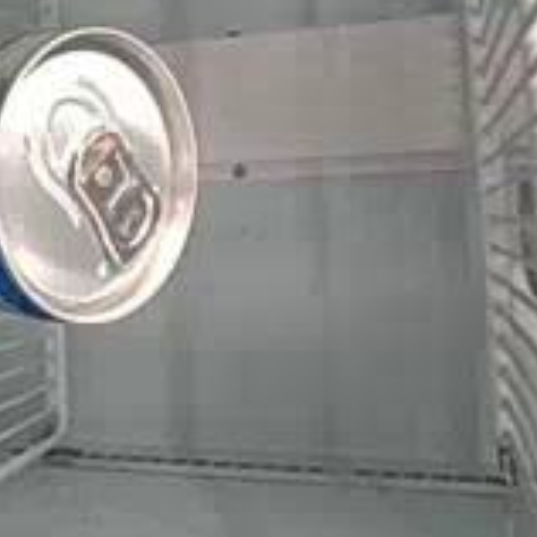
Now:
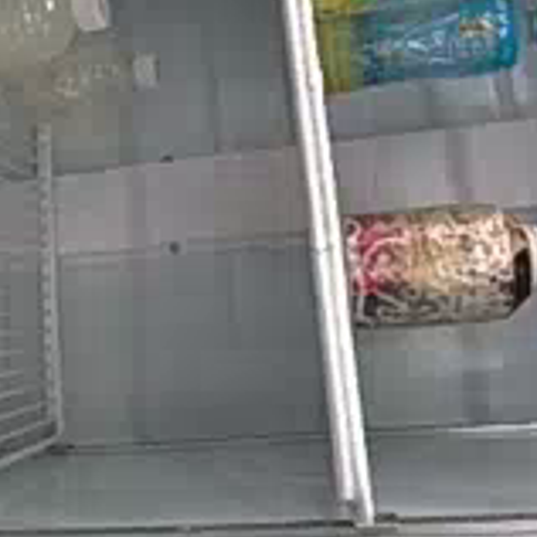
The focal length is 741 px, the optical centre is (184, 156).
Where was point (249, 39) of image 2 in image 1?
out of view
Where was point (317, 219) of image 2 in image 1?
out of view
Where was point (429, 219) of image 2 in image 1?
out of view
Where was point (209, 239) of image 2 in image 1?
[292, 161]
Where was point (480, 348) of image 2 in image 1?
out of view
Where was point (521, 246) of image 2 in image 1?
out of view
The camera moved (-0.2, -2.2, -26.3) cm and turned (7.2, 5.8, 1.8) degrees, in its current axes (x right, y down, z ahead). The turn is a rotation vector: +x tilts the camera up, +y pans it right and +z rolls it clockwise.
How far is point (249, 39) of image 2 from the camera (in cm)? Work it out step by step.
Match in image 1: out of view, so can't triangulate
Depth ≈ 78.4 cm
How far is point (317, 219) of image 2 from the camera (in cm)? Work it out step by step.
Match in image 1: out of view, so can't triangulate
Depth ≈ 37.9 cm
